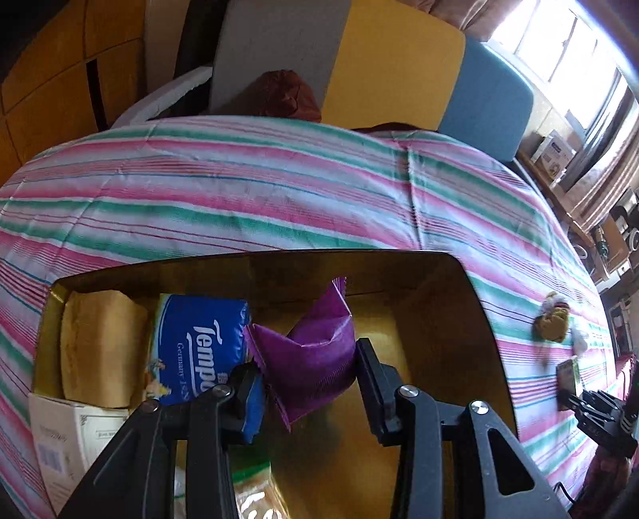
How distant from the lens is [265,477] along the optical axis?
0.300 ft

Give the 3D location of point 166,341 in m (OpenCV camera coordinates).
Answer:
(-0.074, 0.031, 0.104)

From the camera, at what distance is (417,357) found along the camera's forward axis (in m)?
0.163

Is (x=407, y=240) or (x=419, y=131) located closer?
(x=407, y=240)

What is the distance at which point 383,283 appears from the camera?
166 millimetres

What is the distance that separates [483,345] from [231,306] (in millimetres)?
153

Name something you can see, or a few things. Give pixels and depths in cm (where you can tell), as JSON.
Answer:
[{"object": "blue Tempo tissue pack", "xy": [196, 351], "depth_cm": 10.5}, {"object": "tan block", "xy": [100, 351]}, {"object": "crumpled purple packet", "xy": [310, 355], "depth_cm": 9.2}, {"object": "gold-lined box", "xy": [477, 319], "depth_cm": 13.0}, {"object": "white carton", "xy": [64, 435]}]

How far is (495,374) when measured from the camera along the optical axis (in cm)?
11.3

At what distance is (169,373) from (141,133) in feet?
1.106

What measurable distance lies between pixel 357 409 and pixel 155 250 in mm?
189

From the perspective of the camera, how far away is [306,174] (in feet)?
0.781

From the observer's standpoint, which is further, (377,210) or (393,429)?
(377,210)

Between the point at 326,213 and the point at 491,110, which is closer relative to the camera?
the point at 326,213

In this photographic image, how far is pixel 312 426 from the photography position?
129 millimetres

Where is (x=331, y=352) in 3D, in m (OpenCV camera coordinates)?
(0.007, 0.029, 0.095)

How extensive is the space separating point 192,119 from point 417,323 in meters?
0.362

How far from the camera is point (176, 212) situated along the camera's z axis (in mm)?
188

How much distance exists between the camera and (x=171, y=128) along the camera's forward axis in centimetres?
24.4
